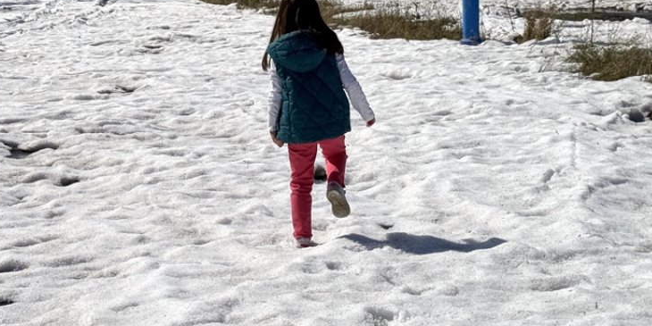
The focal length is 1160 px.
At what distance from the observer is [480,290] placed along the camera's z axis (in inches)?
227

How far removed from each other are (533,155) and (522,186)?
38.3 inches

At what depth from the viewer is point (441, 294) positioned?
5684 millimetres

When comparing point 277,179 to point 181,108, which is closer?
point 277,179

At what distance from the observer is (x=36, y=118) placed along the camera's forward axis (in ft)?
37.2

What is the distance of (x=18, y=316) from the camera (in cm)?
545

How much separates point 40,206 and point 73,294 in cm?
222

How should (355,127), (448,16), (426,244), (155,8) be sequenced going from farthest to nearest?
(155,8)
(448,16)
(355,127)
(426,244)

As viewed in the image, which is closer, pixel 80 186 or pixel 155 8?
pixel 80 186

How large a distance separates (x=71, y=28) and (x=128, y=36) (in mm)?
3164

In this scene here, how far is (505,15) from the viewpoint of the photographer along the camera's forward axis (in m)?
21.6

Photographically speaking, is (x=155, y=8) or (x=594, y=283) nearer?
(x=594, y=283)

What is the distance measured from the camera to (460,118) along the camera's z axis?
10.6m

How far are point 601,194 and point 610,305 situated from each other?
7.48 ft

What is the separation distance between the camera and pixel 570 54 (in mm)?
14340

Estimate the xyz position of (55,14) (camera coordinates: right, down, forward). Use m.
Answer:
(-6.29, -3.45, 26.60)

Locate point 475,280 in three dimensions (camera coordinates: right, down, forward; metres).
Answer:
(0.75, 0.59, 5.92)

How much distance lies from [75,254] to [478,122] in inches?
186

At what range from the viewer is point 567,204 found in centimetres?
742

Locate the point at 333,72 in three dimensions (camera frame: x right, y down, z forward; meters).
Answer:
(0.04, -0.52, 6.73)

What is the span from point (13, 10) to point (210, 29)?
9501 mm

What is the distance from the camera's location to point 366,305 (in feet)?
17.8

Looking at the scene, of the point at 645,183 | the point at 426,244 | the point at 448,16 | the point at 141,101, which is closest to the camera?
the point at 426,244
